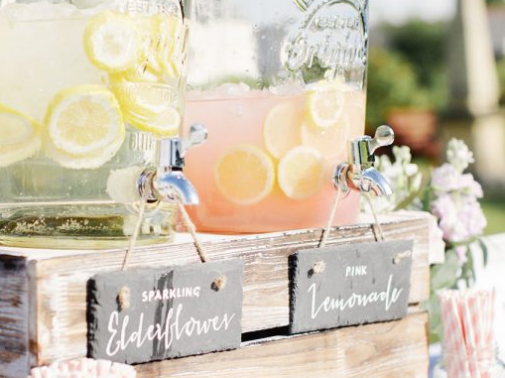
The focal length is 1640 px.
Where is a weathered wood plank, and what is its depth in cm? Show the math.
Pixel: (255, 281)
Edges: (38, 302), (428, 242)
Apparent size = sqrt((428 - 38)**2 + (302 - 242)**2) = 395 px
Real size ~ 34.6 cm
Depth = focal length * real size / apparent size = 1640 * 34.6 / 395 = 143.7 cm
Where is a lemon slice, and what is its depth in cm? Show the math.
Pixel: (84, 123)
Edges: (48, 108), (124, 138)
Apparent size = sqrt((124 - 48)**2 + (138 - 108)**2) = 82 px
Real size ~ 6.7 cm
Depth = focal length * real size / apparent size = 1640 * 6.7 / 82 = 134.0 cm
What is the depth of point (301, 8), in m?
1.512
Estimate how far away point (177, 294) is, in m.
1.368
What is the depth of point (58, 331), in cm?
128.9
